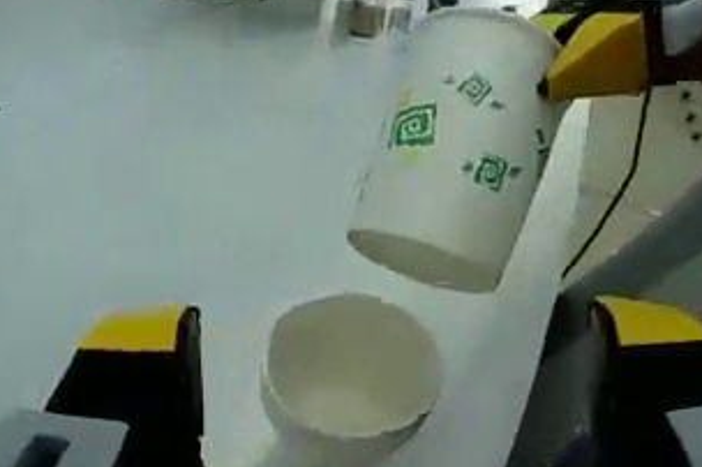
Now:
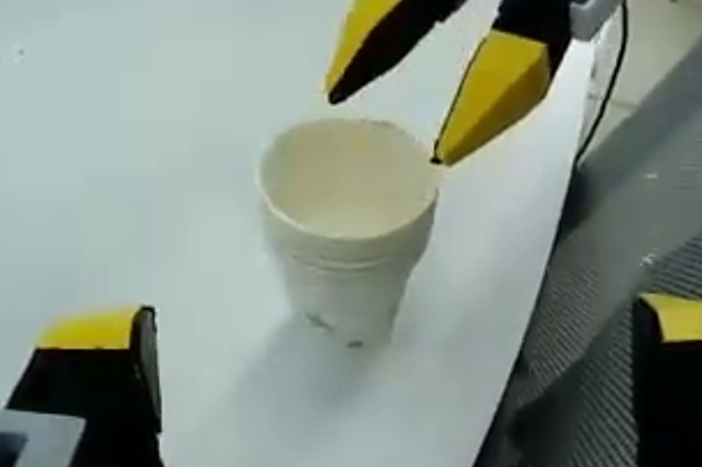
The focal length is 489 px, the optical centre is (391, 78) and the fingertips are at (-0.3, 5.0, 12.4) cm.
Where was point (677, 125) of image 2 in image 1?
[664, 269]
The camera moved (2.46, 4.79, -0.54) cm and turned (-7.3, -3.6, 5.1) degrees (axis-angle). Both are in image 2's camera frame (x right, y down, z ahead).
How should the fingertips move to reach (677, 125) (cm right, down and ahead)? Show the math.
Match in image 1: (664, 269)
Lens distortion: too large to triangulate
Depth by eye ≈ 30.0 cm
Right of the camera ≈ 20.1 cm
Down from the camera ≈ 3.3 cm
Offset = (right, down, depth) - fingertips = (20.1, 3.3, 30.0) - (-0.3, 5.0, 12.4) = (20.4, -1.7, 17.6) cm
Between the fingers? no
